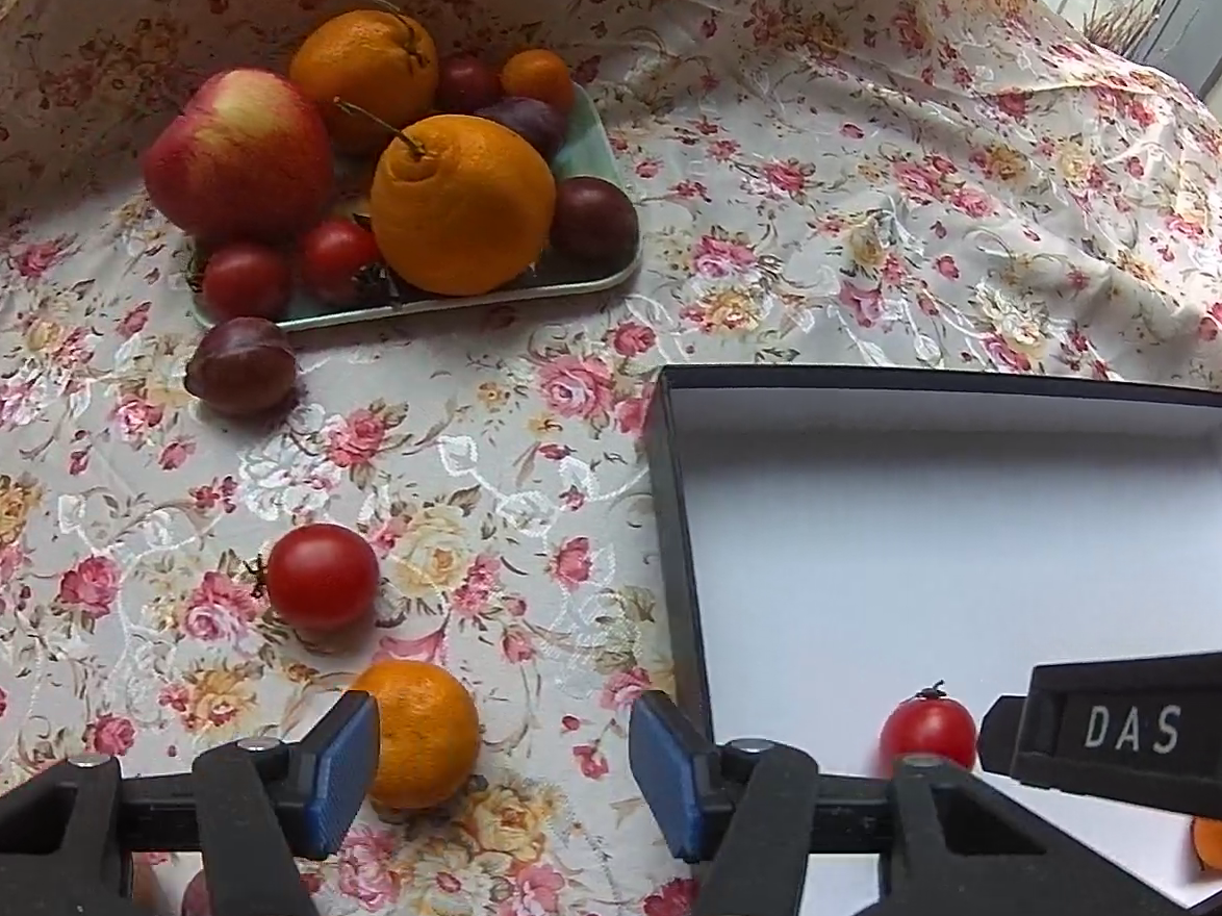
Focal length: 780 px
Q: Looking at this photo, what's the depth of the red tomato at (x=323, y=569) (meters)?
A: About 0.226 meters
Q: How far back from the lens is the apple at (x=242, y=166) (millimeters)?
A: About 248 millimeters
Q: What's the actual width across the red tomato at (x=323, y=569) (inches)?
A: About 1.4 inches
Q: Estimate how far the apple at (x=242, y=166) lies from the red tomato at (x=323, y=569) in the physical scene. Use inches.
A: About 5.9 inches
